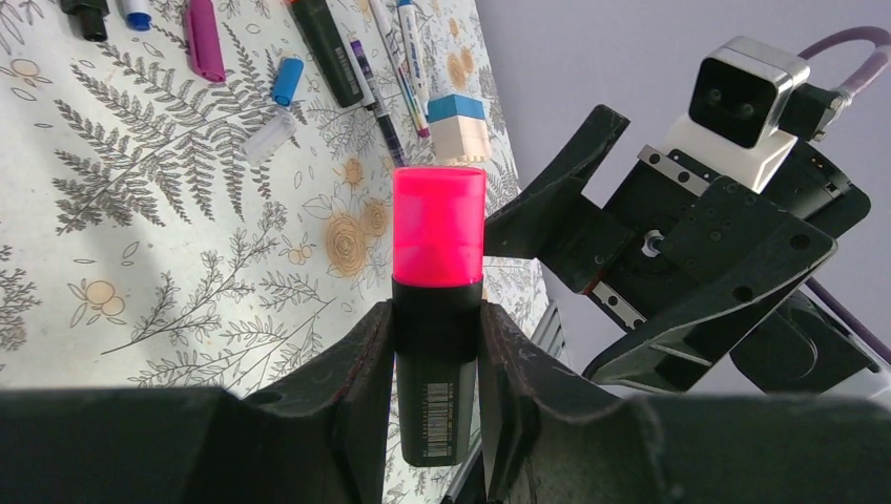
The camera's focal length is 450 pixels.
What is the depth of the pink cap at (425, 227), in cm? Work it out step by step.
True size ≈ 2.5 cm
Endpoints: (394, 227), (483, 227)
Apparent size = 483 − 394 = 89 px
Depth = focal length × true size / apparent size = 450 × 2.5 / 89 = 12.6 cm
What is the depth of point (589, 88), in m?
0.578
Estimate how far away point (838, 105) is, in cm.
20.8
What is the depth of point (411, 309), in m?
0.131
